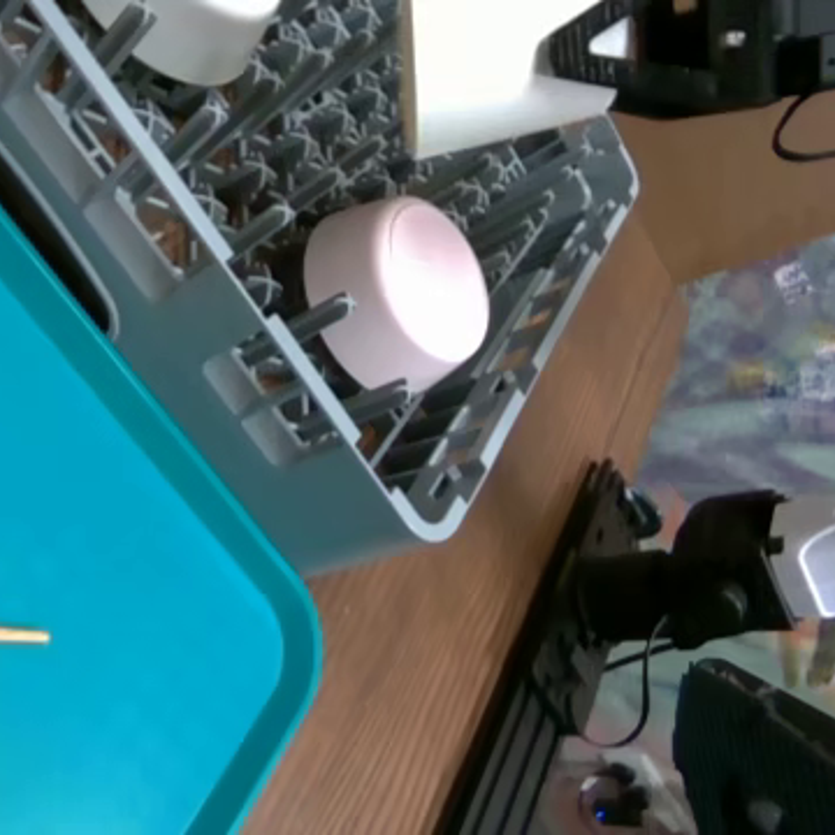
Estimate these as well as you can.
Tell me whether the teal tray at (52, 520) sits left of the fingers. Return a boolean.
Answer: true
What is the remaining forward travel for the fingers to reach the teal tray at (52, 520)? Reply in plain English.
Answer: Looks like 0.206 m.
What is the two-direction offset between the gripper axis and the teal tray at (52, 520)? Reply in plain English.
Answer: Move the gripper 0.118 m to the left and 0.113 m down.
